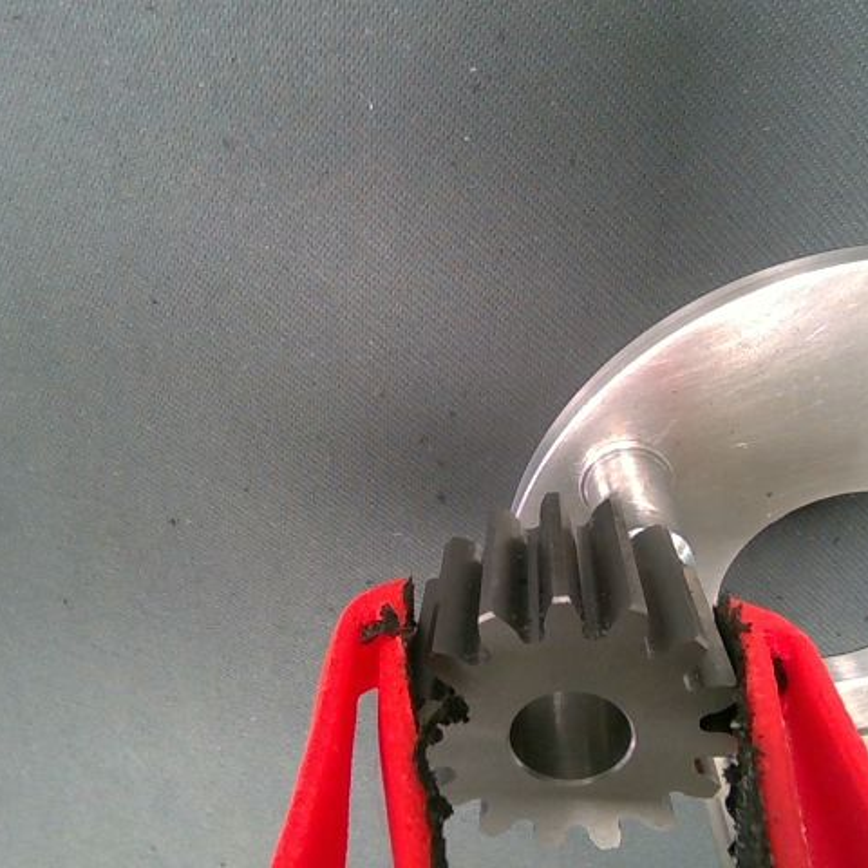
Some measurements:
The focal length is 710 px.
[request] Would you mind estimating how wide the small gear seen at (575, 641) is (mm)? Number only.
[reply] 36
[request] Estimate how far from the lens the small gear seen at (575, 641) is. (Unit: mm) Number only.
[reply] 78
